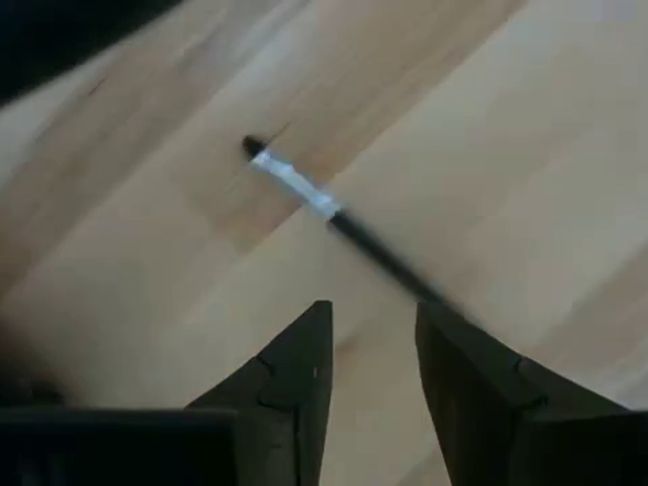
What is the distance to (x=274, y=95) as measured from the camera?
137 mm

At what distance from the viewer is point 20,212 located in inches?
5.60

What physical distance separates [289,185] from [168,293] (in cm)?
5.5

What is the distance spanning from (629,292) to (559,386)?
0.378 feet

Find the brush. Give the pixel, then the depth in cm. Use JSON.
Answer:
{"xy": [335, 216], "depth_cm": 14.4}

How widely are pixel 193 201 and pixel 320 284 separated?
1.95 inches

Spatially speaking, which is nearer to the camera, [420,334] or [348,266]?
[420,334]

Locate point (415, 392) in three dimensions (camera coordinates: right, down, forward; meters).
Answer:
(0.033, 0.054, 0.157)

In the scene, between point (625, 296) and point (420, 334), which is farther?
point (625, 296)

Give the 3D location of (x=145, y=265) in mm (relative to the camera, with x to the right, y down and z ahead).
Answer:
(-59, 7, 146)

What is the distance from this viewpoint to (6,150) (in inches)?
5.45

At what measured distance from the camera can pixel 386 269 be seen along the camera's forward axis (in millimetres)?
148

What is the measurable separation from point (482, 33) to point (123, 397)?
0.171 meters

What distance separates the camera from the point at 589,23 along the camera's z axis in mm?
134

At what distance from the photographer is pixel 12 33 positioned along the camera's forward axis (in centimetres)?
13.2

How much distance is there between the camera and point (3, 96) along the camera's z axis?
135mm

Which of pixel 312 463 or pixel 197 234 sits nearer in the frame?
pixel 312 463

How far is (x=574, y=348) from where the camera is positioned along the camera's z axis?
0.509ft
